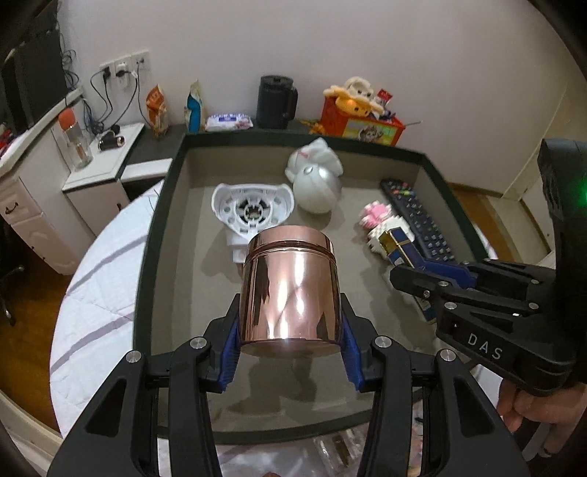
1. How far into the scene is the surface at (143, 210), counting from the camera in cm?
Approx. 19.8 cm
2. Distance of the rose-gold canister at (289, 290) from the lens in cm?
Approx. 8.8 cm
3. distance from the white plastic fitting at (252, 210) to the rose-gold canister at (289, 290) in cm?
Approx. 8.7 cm
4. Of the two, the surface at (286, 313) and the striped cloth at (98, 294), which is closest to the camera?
The surface at (286, 313)
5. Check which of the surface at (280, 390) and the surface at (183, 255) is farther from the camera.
The surface at (183, 255)
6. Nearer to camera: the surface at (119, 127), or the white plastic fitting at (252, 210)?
The white plastic fitting at (252, 210)
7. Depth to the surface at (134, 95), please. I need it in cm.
Approx. 65.6 cm
